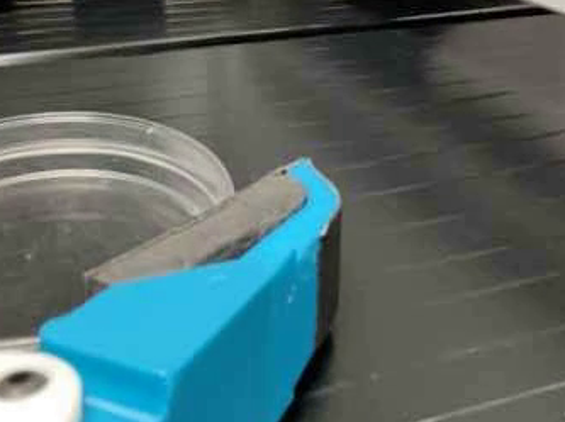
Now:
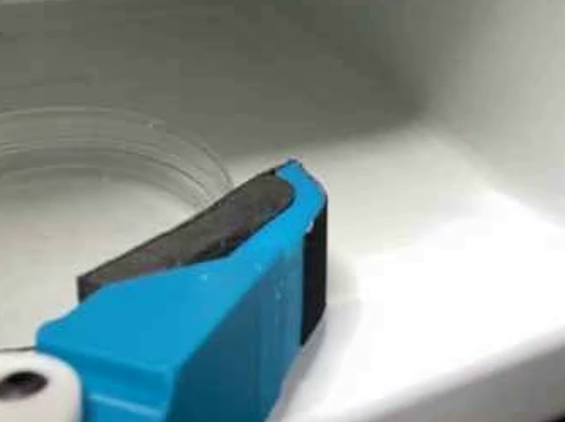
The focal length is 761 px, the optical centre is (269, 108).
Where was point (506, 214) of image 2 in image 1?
out of view
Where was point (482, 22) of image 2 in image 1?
out of view
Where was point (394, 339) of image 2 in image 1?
out of view
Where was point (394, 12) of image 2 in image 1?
out of view
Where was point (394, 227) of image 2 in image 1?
out of view
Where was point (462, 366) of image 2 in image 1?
out of view
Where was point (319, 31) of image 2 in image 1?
out of view
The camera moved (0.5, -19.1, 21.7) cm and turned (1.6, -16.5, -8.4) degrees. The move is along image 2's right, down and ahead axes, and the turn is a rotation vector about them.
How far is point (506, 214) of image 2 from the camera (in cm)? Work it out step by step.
Same point in image 1: out of view, so can't triangulate
Depth by eye ≈ 24.3 cm
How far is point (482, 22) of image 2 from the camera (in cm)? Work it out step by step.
Same point in image 1: out of view, so can't triangulate
Depth by eye ≈ 26.0 cm
